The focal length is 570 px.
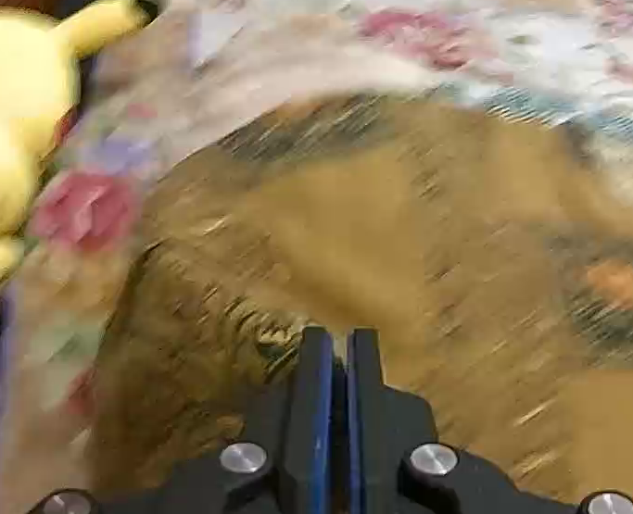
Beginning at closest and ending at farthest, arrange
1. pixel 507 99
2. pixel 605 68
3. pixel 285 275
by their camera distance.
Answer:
1. pixel 285 275
2. pixel 507 99
3. pixel 605 68

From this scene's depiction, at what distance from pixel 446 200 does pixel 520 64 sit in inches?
33.35

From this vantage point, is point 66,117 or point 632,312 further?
point 66,117

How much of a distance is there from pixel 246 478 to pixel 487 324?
15.3cm

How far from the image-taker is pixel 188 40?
2.907ft

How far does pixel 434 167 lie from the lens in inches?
10.10

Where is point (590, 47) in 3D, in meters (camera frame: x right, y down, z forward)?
(0.584, -0.437, 1.055)

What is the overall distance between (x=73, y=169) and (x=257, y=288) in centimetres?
46.1

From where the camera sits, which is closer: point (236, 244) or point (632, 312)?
point (236, 244)

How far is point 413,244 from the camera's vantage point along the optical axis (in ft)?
0.730

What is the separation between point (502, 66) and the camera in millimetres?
944

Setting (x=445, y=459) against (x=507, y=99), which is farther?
(x=507, y=99)

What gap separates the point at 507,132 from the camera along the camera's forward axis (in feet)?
1.032

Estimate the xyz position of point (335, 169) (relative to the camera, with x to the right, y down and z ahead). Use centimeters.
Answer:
(0.8, -3.7, 24.0)

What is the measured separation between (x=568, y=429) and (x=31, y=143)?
501mm

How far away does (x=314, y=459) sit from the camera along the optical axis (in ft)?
0.269

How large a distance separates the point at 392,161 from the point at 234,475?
0.190m

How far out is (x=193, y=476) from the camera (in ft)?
0.250

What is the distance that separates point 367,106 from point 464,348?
12.7 cm

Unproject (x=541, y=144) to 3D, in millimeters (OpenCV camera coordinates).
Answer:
(136, -67, 321)

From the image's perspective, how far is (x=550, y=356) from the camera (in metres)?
0.209

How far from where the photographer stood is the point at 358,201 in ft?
0.757

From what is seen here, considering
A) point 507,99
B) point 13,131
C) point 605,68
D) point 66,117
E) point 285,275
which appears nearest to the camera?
point 285,275
